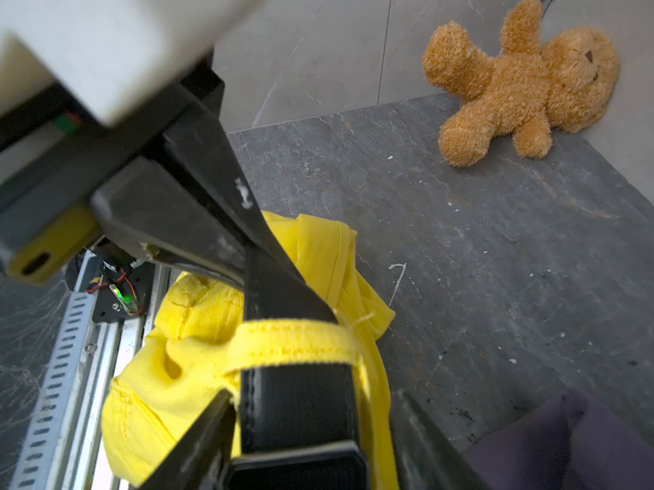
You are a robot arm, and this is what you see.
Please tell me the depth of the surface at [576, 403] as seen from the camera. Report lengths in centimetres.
about 25.0 cm

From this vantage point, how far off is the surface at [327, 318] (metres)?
about 0.091 m

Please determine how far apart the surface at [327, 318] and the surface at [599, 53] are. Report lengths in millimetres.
about 592 mm

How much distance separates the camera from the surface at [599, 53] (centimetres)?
about 42.1 cm

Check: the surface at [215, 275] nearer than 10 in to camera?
yep

